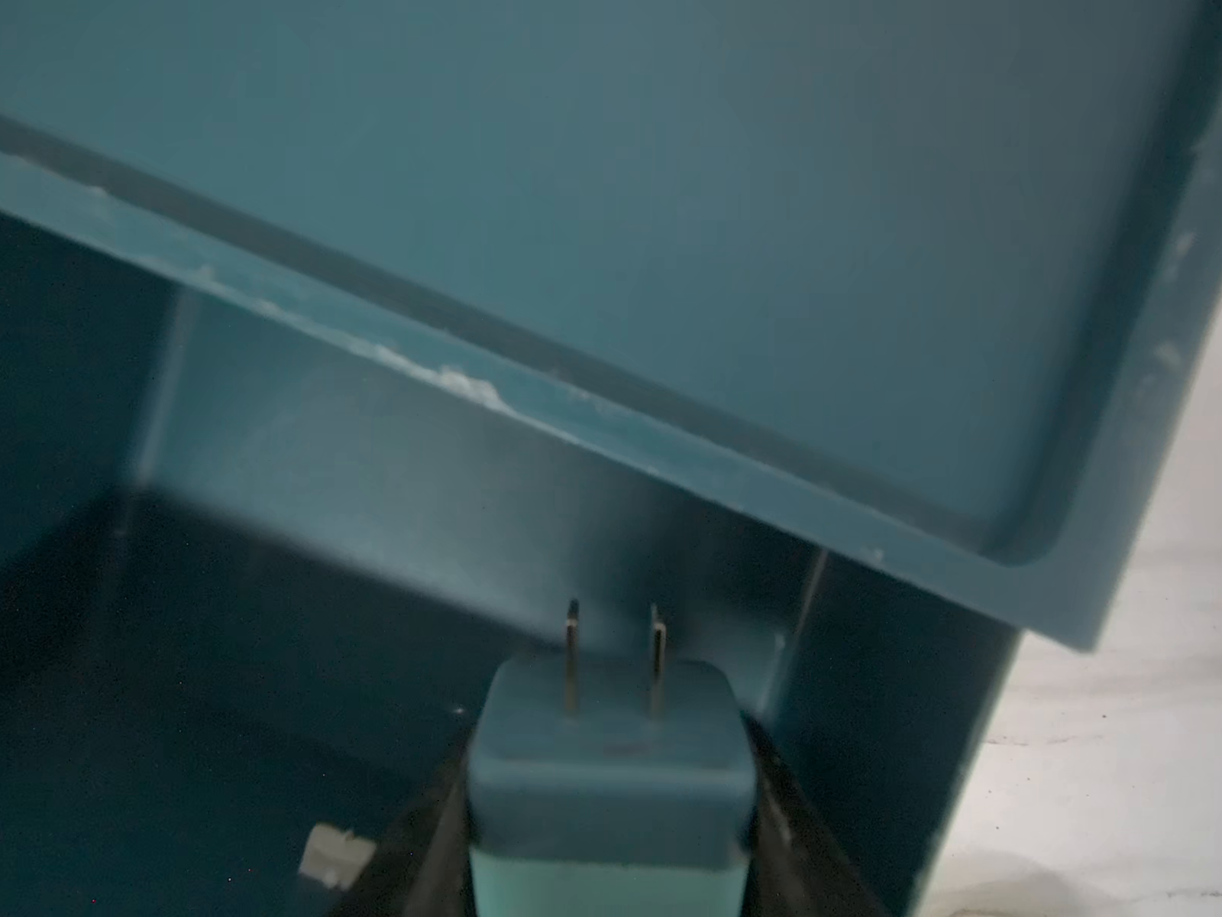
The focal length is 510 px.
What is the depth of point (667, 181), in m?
0.067
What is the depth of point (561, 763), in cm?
7.0
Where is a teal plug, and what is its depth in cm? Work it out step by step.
Position in the image: (609, 772)
Edges: (468, 759), (753, 759)
Span in the image = 753 - 468 = 285 px
Real span ≈ 4.0 cm
Distance from the camera = focal length * real span / span in the image = 510 * 4.0 / 285 = 7.2 cm
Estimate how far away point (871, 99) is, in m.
0.068
